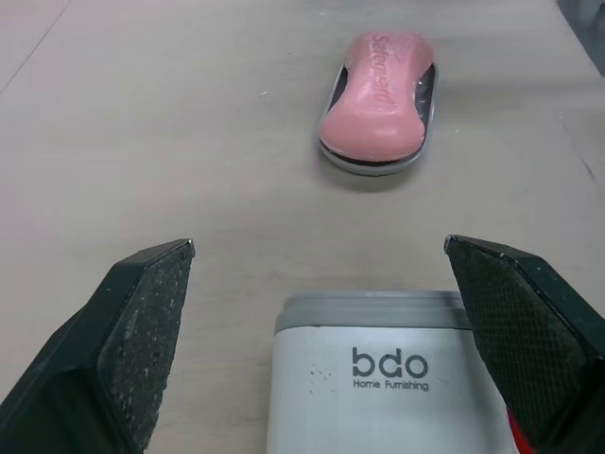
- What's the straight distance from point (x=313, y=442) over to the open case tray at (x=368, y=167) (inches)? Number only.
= 4.8
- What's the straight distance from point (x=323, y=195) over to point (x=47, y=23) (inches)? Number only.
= 11.9
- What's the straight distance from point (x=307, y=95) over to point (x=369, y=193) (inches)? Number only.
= 3.2
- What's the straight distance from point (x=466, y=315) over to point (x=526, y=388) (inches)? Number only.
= 1.2
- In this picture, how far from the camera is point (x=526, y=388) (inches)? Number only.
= 2.8
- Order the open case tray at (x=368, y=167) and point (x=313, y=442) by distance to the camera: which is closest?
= point (x=313, y=442)
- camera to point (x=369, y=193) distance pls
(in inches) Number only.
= 7.0
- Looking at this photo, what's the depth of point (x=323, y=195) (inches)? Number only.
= 7.1
